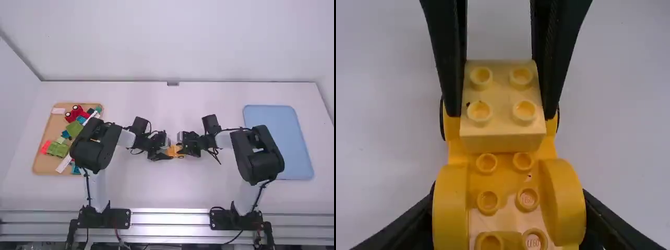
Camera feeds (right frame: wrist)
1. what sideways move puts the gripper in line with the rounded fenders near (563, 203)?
1.9 centimetres to the right
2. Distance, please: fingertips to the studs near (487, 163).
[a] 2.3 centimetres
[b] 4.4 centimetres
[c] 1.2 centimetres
a
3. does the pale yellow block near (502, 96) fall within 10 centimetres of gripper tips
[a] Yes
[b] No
a
